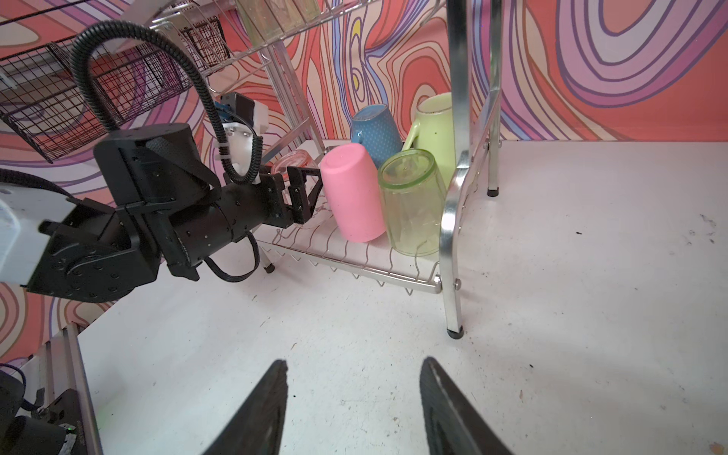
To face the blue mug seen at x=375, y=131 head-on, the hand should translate 4.1 cm right and 3.8 cm up.
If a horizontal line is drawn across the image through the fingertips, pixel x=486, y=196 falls above it.
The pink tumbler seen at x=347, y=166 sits 21.6 cm from the gripper's fingertips.
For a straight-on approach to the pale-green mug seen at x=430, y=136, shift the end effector 10.5 cm right and 3.9 cm up.
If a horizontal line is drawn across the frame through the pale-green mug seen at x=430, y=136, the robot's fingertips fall below it.
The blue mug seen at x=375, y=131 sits 35.7 cm from the camera.
